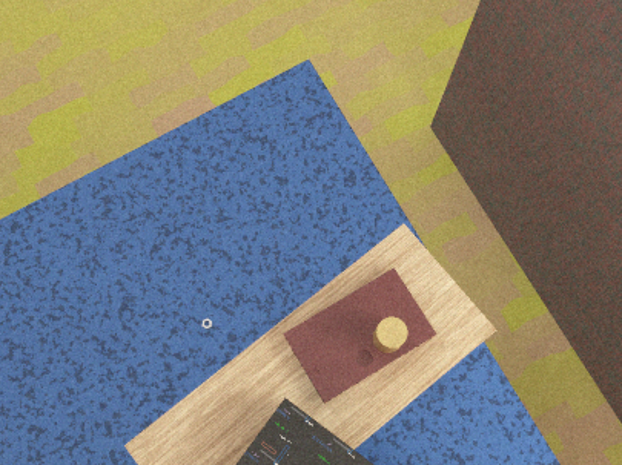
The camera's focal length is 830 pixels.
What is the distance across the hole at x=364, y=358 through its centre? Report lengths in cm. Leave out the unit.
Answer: 2.2
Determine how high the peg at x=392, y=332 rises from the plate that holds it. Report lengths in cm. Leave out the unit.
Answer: 6.0
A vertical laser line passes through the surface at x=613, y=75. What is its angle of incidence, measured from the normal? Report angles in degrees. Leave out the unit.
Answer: 90
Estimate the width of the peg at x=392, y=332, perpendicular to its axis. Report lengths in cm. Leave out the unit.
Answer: 4.1
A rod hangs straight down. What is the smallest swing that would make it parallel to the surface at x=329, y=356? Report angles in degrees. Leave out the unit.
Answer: 90
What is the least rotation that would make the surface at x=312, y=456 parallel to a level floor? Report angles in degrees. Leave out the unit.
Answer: 0
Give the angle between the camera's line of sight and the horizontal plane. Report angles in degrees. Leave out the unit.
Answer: 75
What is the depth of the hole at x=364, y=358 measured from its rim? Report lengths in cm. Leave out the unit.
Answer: 0.9
